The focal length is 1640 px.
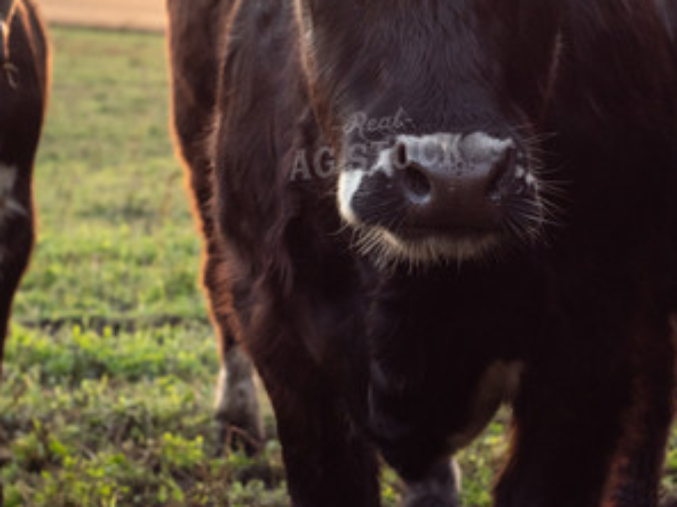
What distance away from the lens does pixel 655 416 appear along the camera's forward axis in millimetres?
4473

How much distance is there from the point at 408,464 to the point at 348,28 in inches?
39.3

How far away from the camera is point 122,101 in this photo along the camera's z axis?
27.9 meters

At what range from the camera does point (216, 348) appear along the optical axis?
26.7ft

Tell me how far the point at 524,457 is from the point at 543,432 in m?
0.08

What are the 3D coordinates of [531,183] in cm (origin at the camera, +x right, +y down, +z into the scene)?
(38, -14, 324)

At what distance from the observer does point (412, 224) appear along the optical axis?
10.3 ft

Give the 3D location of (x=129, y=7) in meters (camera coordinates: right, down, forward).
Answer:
(-6.45, -7.59, 50.86)

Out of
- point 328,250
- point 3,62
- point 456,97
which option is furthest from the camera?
point 3,62

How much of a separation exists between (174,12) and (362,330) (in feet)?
9.22

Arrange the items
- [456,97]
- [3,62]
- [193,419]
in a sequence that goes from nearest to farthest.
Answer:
[456,97] < [3,62] < [193,419]

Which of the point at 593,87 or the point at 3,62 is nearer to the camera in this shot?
the point at 593,87

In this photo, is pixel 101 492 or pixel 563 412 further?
pixel 101 492

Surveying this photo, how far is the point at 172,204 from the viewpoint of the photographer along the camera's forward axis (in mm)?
14998

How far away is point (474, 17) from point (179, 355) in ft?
15.6

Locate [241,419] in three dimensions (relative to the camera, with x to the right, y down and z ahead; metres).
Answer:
(-0.37, 0.64, 6.43)

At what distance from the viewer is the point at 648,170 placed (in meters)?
3.81

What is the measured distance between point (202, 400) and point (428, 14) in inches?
155

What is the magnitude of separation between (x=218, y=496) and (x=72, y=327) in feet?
9.93

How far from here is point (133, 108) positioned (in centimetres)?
2702

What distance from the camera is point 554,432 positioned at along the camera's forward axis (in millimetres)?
3667

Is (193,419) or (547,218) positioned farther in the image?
(193,419)

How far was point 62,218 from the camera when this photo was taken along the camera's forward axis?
14.4 meters
